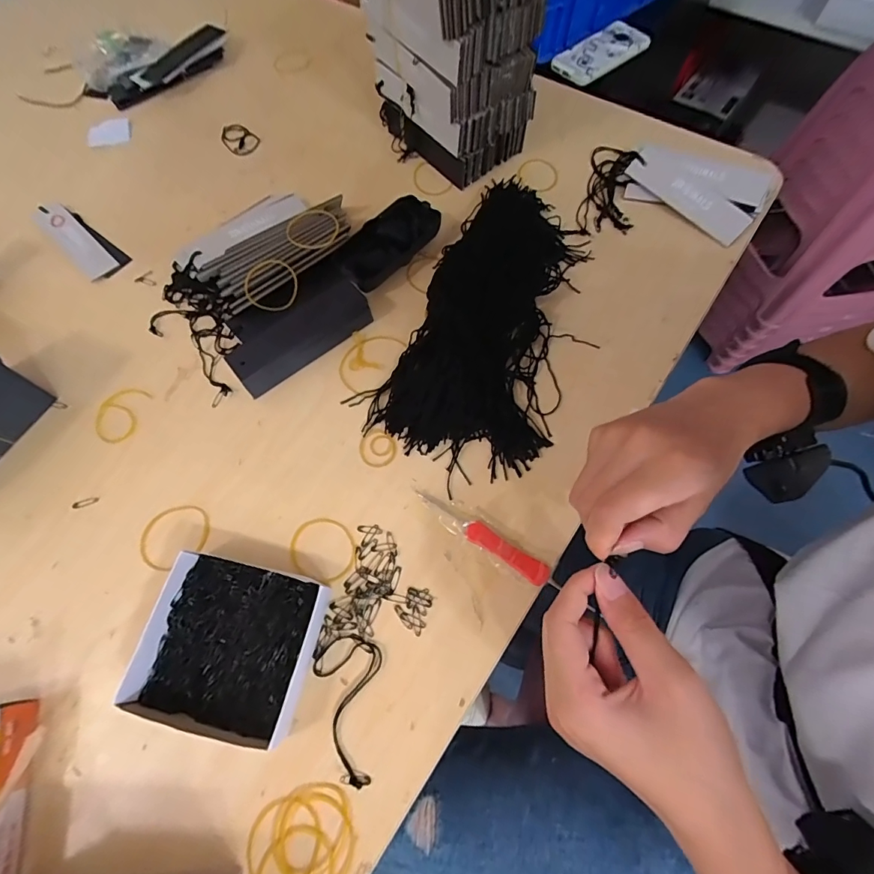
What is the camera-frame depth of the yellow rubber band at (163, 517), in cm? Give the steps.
Opposite edges: (140, 538), (208, 538)
True size parallel to the image plane ≈ 5.2 cm
Apparent size = 208 − 140 = 68 px
Focal length ≈ 430 px
Depth = focal length × true size ÷ apparent size = 430 × 5.2 ÷ 68 = 32.9 cm
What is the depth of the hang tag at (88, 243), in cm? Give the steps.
Opposite edges: (37, 208), (115, 273)
True size parallel to the image plane ≈ 10.5 cm
Apparent size = √((115 − 37)² + (273 − 208)²) = 102 px
Depth = focal length × true size ÷ apparent size = 430 × 10.5 ÷ 102 = 44.3 cm
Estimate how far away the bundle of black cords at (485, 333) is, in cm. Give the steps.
Opposite edges: (549, 210), (404, 450)
True size parallel to the image plane ≈ 25.0 cm
Apparent size = √((549 − 404)² + (450 − 210)²) = 280 px
Depth = focal length × true size ÷ apparent size = 430 × 25.0 ÷ 280 = 38.4 cm
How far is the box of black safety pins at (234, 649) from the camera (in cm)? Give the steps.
Opposite edges: (251, 565), (196, 734)
True size parallel to the image plane ≈ 11.8 cm
Apparent size = √((251 − 196)² + (734 − 565)²) = 178 px
Depth = focal length × true size ÷ apparent size = 430 × 11.8 ÷ 178 = 28.5 cm
